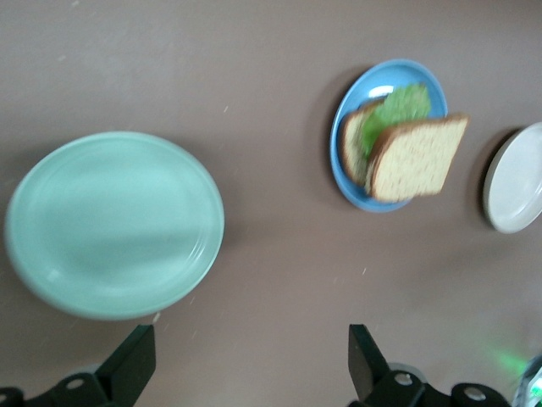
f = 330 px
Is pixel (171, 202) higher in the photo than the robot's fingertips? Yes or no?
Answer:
Yes.
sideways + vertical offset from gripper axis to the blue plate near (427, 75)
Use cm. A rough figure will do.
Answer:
Move the gripper 22 centimetres right and 22 centimetres up.
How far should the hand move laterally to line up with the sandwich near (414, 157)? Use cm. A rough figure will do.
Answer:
I'd say 19 centimetres right.
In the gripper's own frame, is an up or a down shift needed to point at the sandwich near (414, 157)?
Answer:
In the end effector's frame, pointing straight at the sandwich near (414, 157) requires the gripper to move up.
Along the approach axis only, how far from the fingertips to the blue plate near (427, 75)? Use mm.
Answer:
303 millimetres from the fingertips.
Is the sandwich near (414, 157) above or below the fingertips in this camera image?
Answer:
The sandwich near (414, 157) appears above the fingertips in the camera image.
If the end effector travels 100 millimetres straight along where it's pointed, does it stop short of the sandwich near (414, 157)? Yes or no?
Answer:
Yes.
